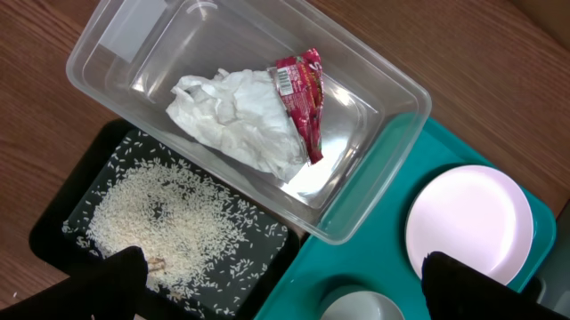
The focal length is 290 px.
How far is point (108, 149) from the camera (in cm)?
35.9
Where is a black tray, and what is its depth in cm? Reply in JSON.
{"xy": [54, 247], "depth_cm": 35.5}
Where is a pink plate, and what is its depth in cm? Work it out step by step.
Pixel: (469, 218)
Endpoints: (407, 218), (533, 228)
Size in pixels = √((533 − 407)² + (228 − 218)²) = 126 px
Real size ≈ 18.2 cm
Depth = focal length × real size / size in pixels = 290 × 18.2 / 126 = 41.9 cm
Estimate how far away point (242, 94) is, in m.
0.343
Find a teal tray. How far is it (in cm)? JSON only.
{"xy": [367, 262], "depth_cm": 40.2}
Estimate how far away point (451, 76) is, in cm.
40.5
